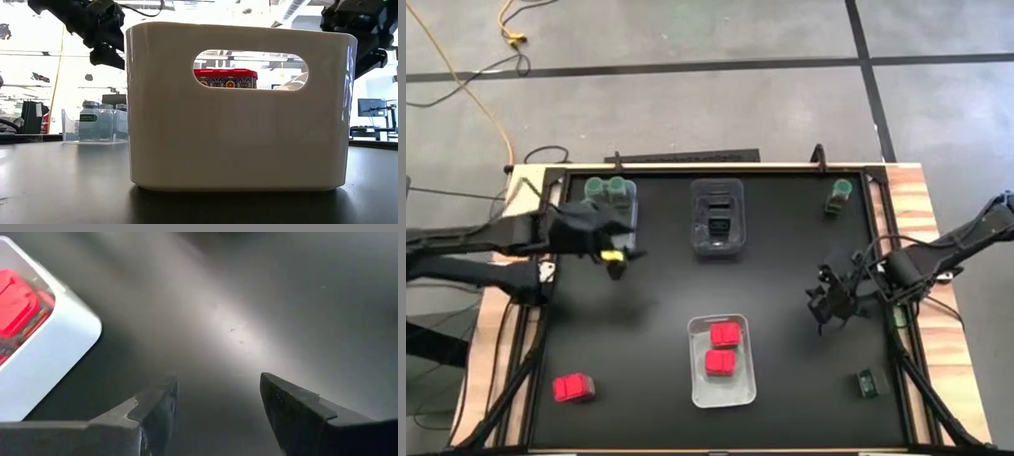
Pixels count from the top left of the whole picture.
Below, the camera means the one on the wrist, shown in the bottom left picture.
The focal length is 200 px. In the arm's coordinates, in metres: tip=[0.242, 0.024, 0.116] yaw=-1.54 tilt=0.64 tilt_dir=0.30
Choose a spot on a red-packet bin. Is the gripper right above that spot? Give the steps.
Red-packet bin: pixel (37, 350)
Where the gripper would land: (232, 389)
Error right in the image ≈ -0.184 m
Error up in the image ≈ 0.036 m
Image right, in the arm's axes = (cos(yaw), sin(yaw)) = (cos(-1.54), sin(-1.54)) = (0.031, -1.000)
Image up, in the arm's axes = (-sin(yaw), cos(yaw)) = (1.000, 0.031)
Move = error right × image right + error up × image up = -0.184 × (0.031, -1.000) + 0.036 × (1.000, 0.031) = (0.030, 0.185) m
New position = tip + move = (0.242, 0.024) + (0.030, 0.185) = (0.272, 0.209) m
Length of the move = √(0.030² + 0.185²) = 0.187 m
Lined up (within 0.02 m)? 0.187 ≥ 0.02, so no
